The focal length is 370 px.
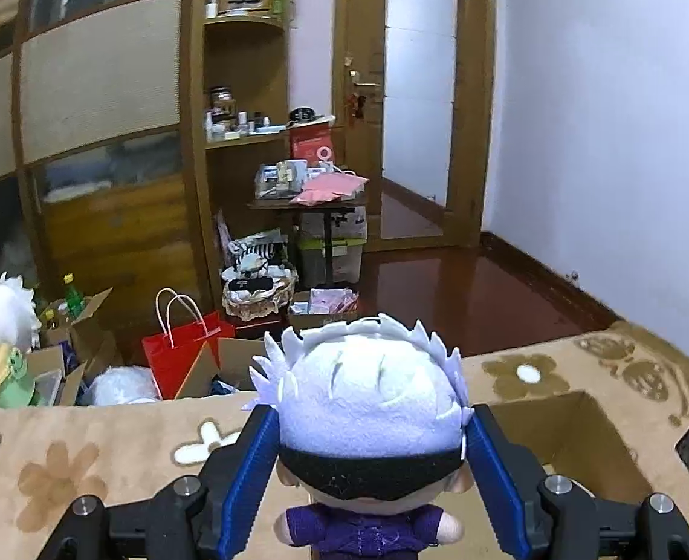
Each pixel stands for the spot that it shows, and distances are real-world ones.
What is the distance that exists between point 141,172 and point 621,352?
1467mm

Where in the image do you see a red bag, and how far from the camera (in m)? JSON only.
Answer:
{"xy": [184, 345], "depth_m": 0.809}

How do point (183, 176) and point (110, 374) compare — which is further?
point (183, 176)

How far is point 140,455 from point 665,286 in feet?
5.23

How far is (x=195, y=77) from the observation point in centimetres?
100.0

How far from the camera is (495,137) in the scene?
197.1 centimetres

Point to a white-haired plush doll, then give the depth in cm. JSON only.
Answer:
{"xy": [368, 435], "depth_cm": 9.9}

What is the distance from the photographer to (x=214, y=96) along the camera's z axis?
4.006ft

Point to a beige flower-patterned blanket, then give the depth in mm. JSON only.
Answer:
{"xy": [75, 478], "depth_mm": 303}

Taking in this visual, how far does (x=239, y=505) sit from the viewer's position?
7.1 cm

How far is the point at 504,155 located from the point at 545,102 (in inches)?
17.91

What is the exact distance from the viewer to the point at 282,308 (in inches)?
50.80

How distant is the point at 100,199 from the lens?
116.1 cm

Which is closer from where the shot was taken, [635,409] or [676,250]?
[635,409]

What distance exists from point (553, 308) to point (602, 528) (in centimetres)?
180.2

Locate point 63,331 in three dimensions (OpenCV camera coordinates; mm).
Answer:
(-804, 121, 831)

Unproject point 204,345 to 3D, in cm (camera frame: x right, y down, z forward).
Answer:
(-33.2, 14.7, 83.0)

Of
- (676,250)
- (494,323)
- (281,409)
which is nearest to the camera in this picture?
(281,409)

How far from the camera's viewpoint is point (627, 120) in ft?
3.54

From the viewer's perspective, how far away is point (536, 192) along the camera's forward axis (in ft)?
5.67

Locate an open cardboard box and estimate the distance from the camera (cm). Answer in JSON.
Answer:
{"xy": [589, 423], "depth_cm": 25.9}
